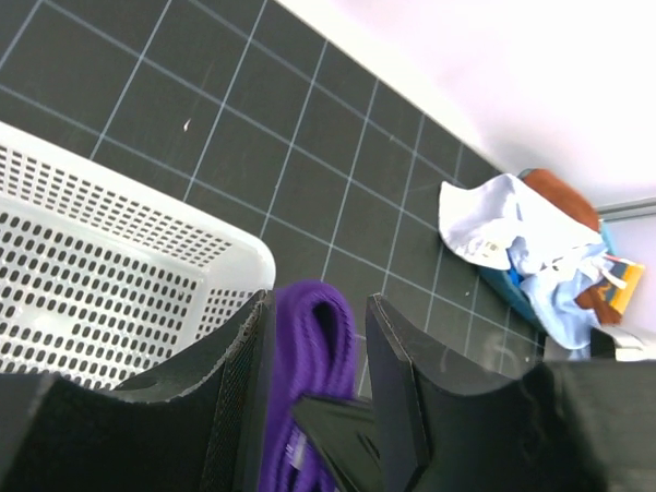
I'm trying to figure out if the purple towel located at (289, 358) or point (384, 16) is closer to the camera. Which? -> Pretty sure it's the purple towel located at (289, 358).
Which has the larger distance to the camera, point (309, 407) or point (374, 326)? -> Point (309, 407), by depth.
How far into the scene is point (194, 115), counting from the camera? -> Maybe 519 mm.
